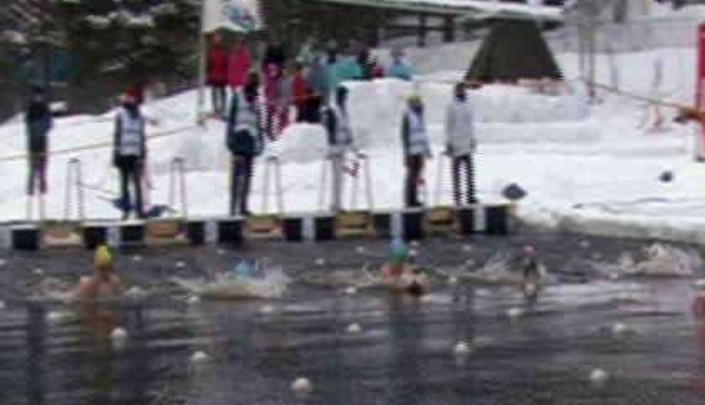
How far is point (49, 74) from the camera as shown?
97.0ft

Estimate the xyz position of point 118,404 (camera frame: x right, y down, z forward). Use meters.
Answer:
(-1.15, 0.99, 7.38)

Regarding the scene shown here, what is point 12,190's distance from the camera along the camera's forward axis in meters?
19.8

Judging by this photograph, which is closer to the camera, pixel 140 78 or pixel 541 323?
pixel 541 323

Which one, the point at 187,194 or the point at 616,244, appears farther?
the point at 187,194

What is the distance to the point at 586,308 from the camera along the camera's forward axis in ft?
35.7

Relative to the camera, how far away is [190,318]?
415 inches

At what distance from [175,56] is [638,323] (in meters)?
19.7

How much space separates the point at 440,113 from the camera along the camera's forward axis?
24.9 metres

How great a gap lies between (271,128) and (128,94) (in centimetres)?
710

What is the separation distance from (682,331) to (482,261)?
4.64 meters

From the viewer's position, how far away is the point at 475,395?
299 inches

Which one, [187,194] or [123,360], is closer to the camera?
[123,360]

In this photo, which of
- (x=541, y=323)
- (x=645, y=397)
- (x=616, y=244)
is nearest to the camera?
(x=645, y=397)

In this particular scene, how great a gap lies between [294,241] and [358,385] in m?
8.39

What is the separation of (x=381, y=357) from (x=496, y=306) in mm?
2467

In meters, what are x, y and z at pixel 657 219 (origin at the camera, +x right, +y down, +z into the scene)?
(3.33, 0.18, 16.49)

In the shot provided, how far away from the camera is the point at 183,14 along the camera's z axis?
27.8 m

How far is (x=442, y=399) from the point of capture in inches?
296

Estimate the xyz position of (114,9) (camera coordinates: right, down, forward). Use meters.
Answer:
(-4.38, -3.56, 27.56)

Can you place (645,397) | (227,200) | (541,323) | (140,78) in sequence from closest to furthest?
(645,397)
(541,323)
(227,200)
(140,78)

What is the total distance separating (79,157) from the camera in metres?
22.6

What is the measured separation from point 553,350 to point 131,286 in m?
4.53
